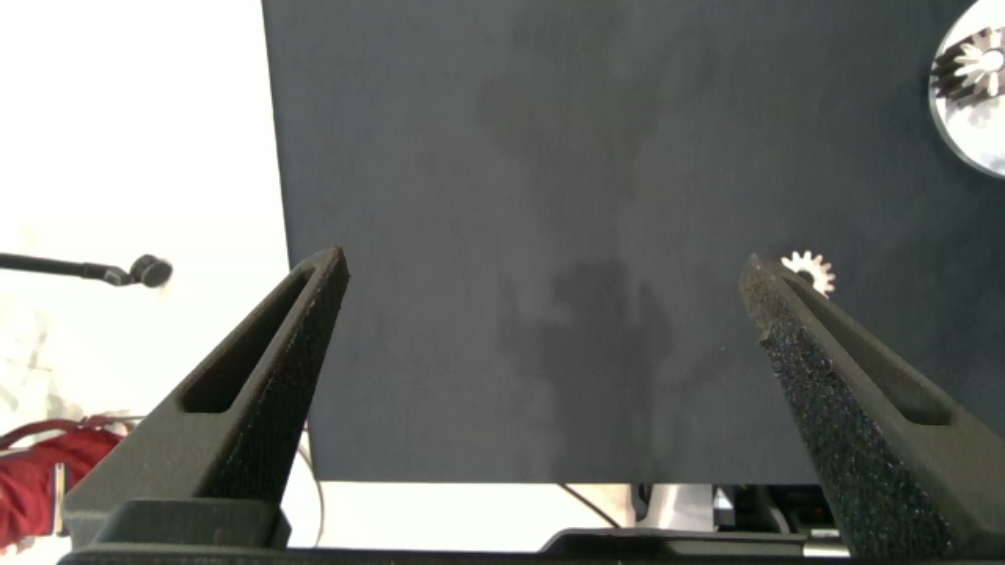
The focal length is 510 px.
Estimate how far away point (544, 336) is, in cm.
41.5
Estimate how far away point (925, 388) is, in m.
0.085
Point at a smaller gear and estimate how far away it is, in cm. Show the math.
Position in the image: (825, 277)
Edge pixels: (794, 253), (831, 282)
Size in the image = sqrt((831 - 794)^2 + (282 - 253)^2) = 47 px
Physical size ≈ 3.2 cm
Depth = focal length * physical size / size in the image = 510 * 3.2 / 47 = 34.7 cm
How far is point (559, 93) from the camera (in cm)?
39.7
